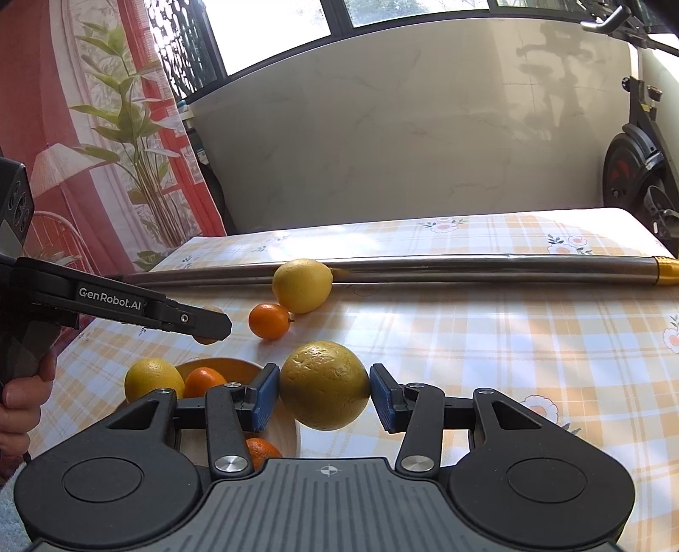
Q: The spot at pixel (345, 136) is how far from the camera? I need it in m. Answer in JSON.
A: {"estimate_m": 1.34}
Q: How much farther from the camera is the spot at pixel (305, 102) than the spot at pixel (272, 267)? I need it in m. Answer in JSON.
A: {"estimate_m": 0.91}
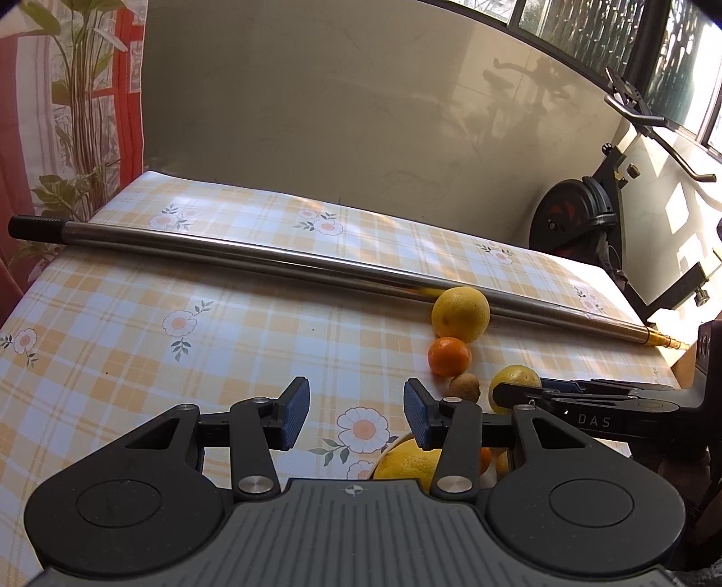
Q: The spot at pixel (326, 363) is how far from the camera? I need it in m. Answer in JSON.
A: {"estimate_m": 0.28}
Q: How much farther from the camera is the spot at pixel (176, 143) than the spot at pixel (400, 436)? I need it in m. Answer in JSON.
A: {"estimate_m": 1.01}
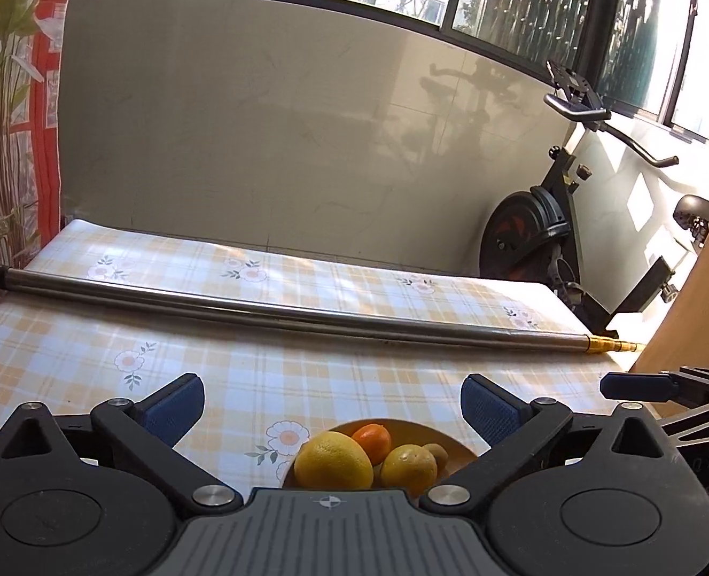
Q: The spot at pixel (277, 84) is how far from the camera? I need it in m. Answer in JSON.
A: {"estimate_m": 1.32}
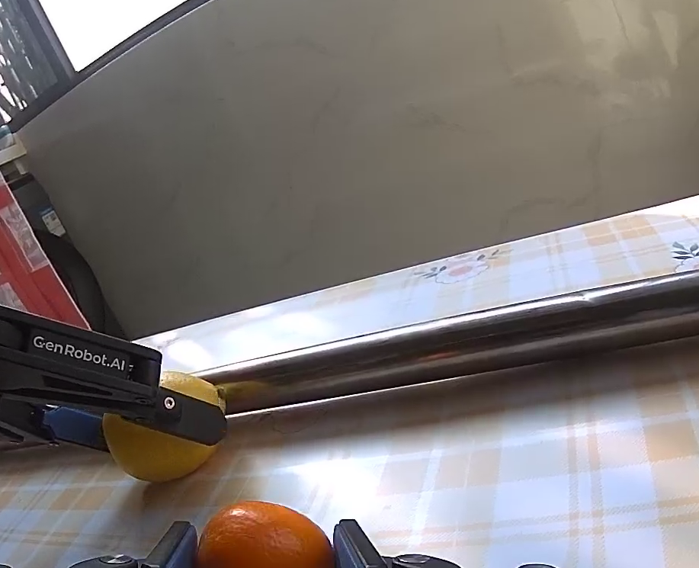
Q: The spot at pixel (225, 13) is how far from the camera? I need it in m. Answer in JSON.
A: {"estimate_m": 1.34}
